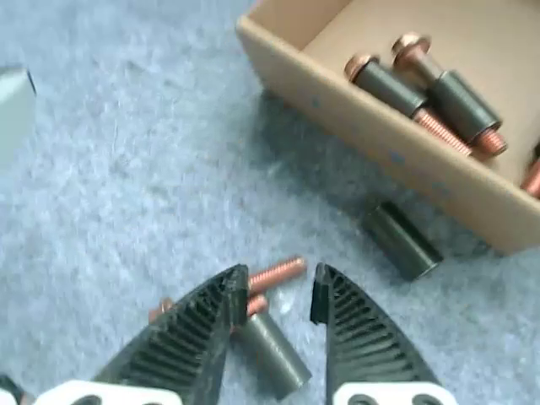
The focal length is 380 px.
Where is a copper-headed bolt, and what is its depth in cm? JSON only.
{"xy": [458, 103], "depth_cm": 17.3}
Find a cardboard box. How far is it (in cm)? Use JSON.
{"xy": [297, 29], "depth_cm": 20.6}
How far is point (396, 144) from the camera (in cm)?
15.0
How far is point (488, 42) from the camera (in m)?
0.198
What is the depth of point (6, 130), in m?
0.123
